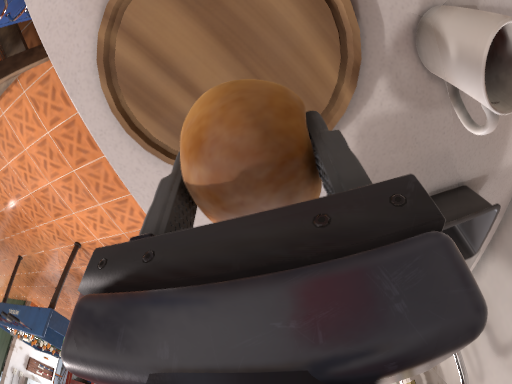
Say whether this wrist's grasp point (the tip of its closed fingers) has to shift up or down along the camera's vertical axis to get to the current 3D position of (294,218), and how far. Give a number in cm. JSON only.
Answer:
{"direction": "down", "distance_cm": 3.7}

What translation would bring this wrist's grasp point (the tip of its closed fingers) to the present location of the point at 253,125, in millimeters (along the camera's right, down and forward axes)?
(3, 3, -50)

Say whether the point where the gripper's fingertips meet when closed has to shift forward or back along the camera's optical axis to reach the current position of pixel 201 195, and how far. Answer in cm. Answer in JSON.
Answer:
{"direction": "back", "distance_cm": 3.6}

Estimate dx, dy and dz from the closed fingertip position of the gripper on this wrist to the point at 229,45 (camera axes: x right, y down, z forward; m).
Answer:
(-0.017, -0.085, 0.025)

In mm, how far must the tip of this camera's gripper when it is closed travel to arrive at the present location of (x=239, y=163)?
51

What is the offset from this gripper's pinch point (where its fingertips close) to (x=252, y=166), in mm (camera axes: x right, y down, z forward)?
(2, 19, -47)

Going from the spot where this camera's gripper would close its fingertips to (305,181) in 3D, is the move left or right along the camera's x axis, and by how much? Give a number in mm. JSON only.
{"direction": "right", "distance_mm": 26}

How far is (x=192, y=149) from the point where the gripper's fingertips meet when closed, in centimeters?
5.1

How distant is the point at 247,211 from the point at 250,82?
61 millimetres

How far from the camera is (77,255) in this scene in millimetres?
1907

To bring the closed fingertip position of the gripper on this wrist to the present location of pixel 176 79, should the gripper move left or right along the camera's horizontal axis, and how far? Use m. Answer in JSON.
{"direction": "left", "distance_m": 0.063}

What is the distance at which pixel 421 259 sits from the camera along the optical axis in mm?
44

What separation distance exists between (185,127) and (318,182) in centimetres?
7.1

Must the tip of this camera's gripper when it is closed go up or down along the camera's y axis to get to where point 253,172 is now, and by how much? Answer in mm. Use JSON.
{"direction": "down", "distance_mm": 22}

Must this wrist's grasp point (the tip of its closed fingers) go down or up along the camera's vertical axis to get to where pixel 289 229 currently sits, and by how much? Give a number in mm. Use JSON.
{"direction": "down", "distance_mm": 39}

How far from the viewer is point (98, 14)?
0.526 ft

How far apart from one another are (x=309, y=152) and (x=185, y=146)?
0.057m

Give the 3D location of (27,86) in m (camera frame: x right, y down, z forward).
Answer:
(-1.279, -0.590, 0.945)

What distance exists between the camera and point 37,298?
2753 millimetres

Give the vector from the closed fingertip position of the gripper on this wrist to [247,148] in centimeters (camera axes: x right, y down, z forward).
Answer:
(0.0, 1.2, -4.9)
